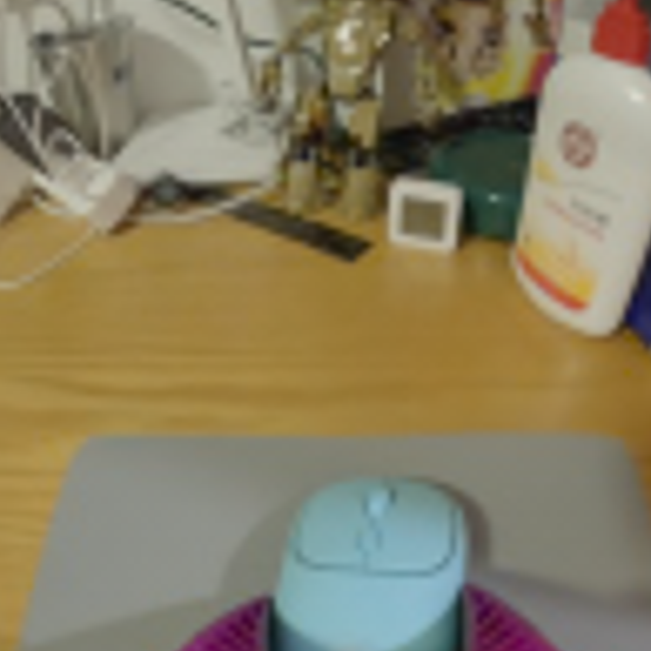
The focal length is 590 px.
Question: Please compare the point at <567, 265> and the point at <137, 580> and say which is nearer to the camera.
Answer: The point at <137, 580>

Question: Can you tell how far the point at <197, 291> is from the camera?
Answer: About 13.7in

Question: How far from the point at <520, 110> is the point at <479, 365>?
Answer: About 10.8in

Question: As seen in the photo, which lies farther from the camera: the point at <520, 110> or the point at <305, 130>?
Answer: The point at <520, 110>

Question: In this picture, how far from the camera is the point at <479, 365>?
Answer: About 11.5in

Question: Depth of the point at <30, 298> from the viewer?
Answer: About 14.0in

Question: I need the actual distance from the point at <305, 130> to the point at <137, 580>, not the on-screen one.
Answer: About 11.8in

